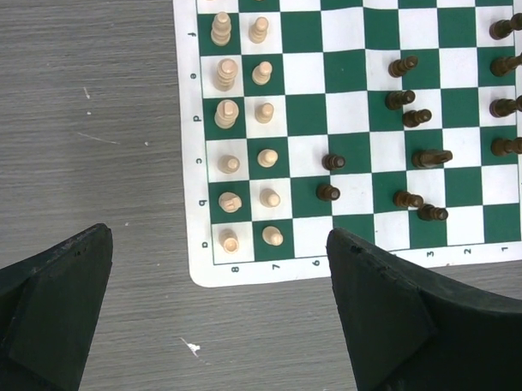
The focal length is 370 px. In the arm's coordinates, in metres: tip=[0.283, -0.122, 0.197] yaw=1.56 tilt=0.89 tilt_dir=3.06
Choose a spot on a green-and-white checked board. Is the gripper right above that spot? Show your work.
Green-and-white checked board: at (349, 25)
Spot straight below the gripper: (204, 209)
Error right in the image ≈ 0.130 m
Error up in the image ≈ 0.166 m
Image right, in the arm's axes = (cos(yaw), sin(yaw)) = (cos(1.56), sin(1.56)) = (0.011, 1.000)
Image up, in the arm's axes = (-sin(yaw), cos(yaw)) = (-1.000, 0.011)
Move = error right × image right + error up × image up = 0.130 × (0.011, 1.000) + 0.166 × (-1.000, 0.011) = (-0.165, 0.132) m
Goal = tip + move = (0.283, -0.122) + (-0.165, 0.132) = (0.118, 0.010) m
Length of the move = √((-0.165)² + 0.132²) = 0.211 m
Lined up (within 0.02 m)? 0.211 ≥ 0.02, so no
